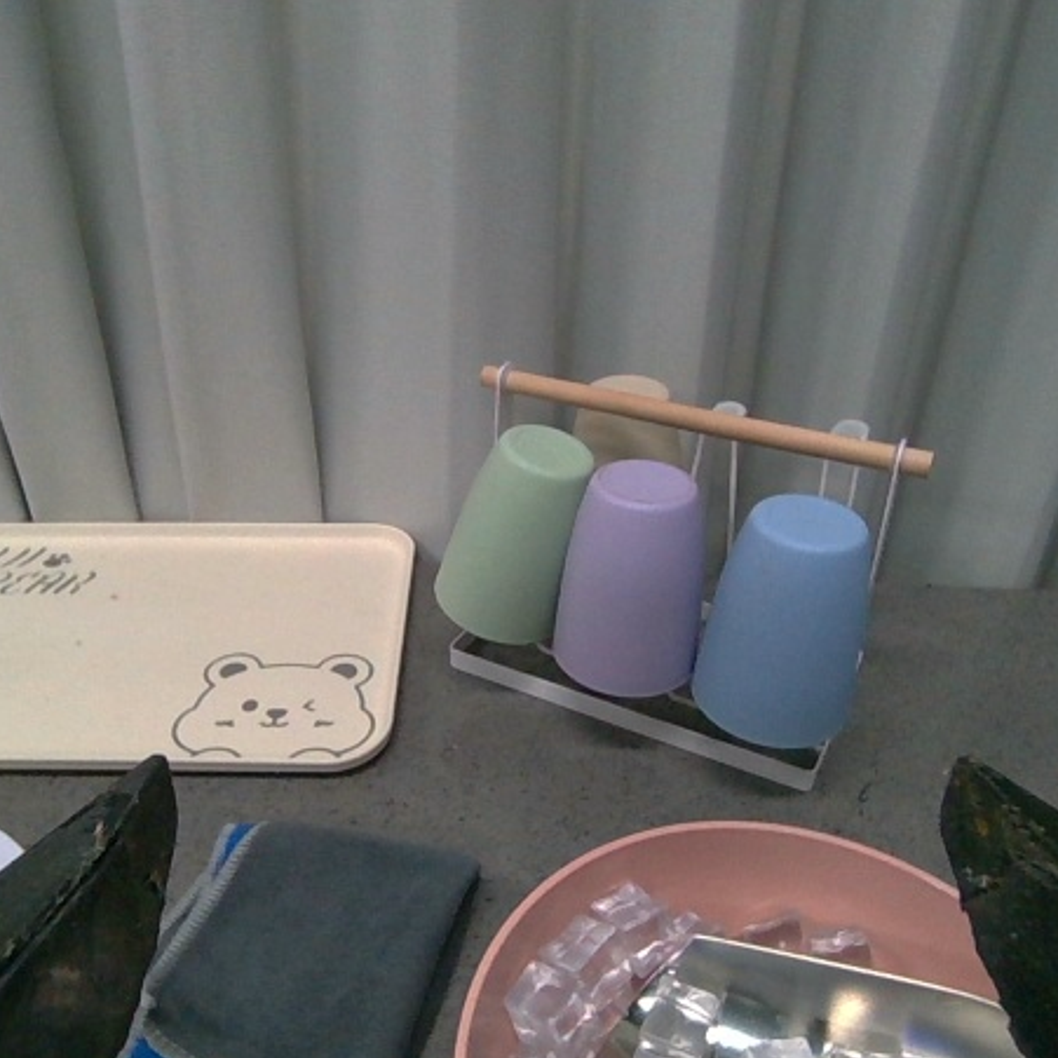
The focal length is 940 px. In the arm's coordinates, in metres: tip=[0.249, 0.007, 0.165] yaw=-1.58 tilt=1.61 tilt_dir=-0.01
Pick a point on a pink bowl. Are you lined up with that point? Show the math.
Pink bowl: at (719, 826)
Where the gripper would land if it went straight down: below the image
Gap right in the image ~ 0.080 m
Gap up in the image ~ 0.180 m
Image right, in the arm's axes = (cos(yaw), sin(yaw)) = (cos(-1.58), sin(-1.58)) = (-0.009, -1.000)
Image up, in the arm's axes = (-sin(yaw), cos(yaw)) = (1.000, -0.009)
Move = gap right * image right + gap up * image up = 0.080 * (-0.009, -1.000) + 0.180 * (1.000, -0.009) = (0.179, -0.082) m
Goal = tip + move = (0.249, 0.007) + (0.179, -0.082) = (0.428, -0.075) m
Distance to move = sqrt(0.179**2 + (-0.082)**2) = 0.197 m
Lined up (within 0.02 m)? 0.197 >= 0.02, so no
